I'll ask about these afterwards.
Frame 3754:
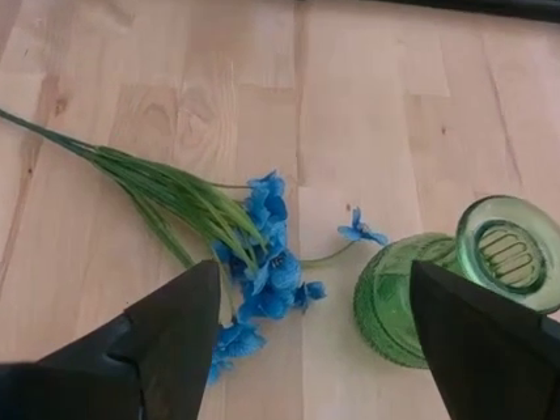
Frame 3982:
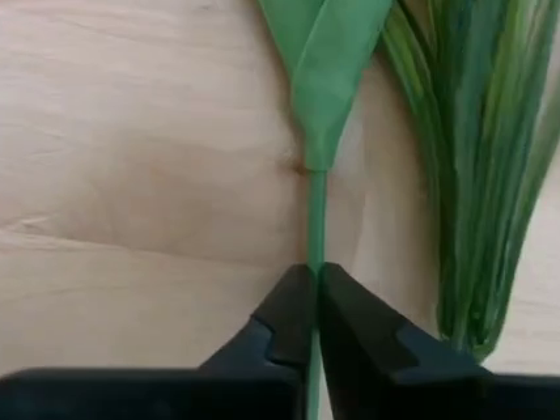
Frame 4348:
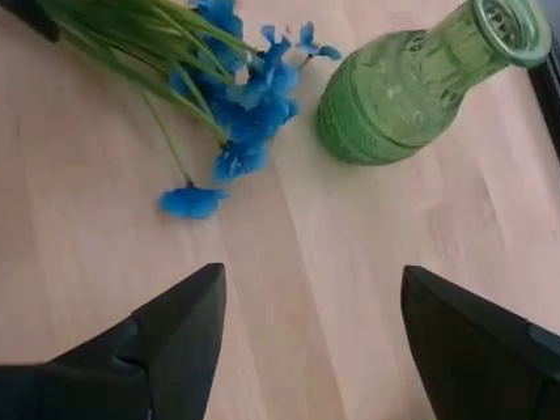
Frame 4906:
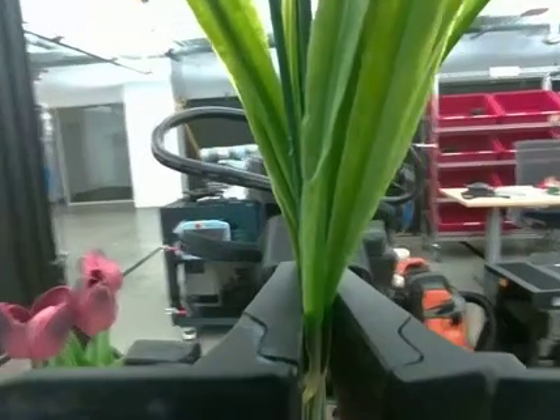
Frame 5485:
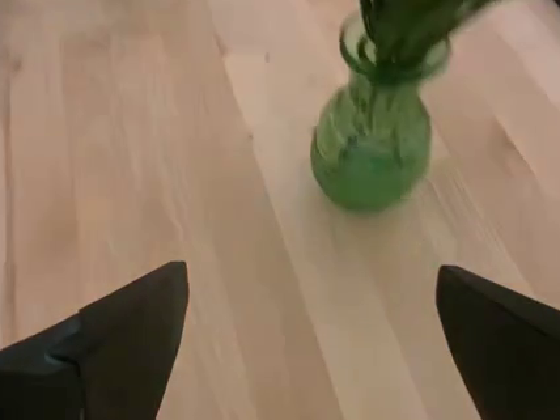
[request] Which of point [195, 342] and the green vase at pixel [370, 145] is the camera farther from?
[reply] point [195, 342]
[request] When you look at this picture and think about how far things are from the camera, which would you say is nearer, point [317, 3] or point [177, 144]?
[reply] point [177, 144]
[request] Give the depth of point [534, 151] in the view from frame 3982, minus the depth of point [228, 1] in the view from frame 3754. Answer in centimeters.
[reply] -27.5 centimetres
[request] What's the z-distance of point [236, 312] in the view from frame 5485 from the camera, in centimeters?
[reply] 27.5 centimetres
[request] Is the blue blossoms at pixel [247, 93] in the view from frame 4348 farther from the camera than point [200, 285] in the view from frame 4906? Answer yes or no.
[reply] no
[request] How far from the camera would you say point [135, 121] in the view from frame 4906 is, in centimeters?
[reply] 522.6 centimetres
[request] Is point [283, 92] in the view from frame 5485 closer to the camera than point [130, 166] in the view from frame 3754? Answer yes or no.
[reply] no
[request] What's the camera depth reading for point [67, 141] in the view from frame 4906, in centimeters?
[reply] 523.6 centimetres
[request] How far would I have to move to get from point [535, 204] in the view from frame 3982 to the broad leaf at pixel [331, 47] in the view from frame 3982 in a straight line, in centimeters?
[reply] 7.7 centimetres
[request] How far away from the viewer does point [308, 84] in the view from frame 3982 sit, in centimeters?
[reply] 9.4 centimetres
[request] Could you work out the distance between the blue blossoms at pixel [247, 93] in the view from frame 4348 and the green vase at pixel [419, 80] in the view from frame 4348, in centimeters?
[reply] 8.9 centimetres
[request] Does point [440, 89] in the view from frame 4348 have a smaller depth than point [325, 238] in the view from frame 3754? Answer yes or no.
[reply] yes
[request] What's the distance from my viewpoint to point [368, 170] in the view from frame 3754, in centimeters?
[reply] 33.0 centimetres
